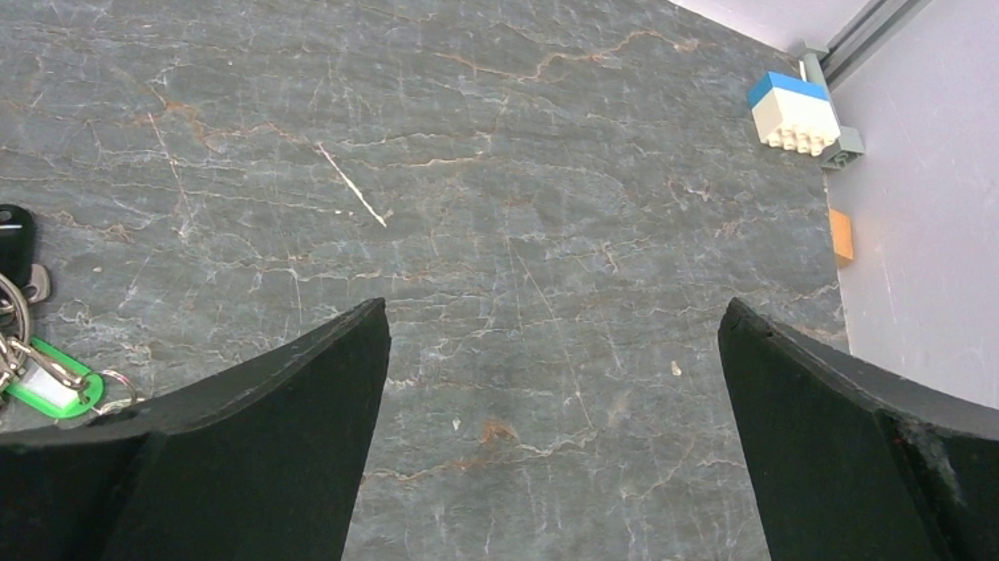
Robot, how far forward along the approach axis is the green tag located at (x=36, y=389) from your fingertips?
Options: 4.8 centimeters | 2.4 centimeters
2.4 centimeters
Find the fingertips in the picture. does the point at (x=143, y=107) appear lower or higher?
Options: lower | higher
higher
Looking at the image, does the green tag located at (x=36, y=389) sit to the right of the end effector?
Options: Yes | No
No
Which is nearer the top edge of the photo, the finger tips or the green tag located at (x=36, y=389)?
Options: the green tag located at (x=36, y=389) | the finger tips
the finger tips
